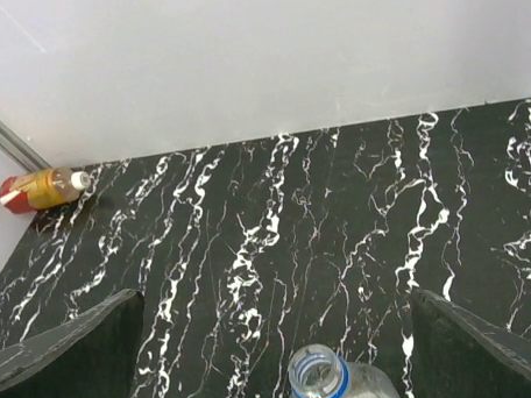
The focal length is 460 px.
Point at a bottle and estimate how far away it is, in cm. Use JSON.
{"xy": [44, 189], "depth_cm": 80.8}
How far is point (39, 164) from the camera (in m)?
0.911
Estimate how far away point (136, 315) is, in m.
0.142
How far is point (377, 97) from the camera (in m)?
0.640
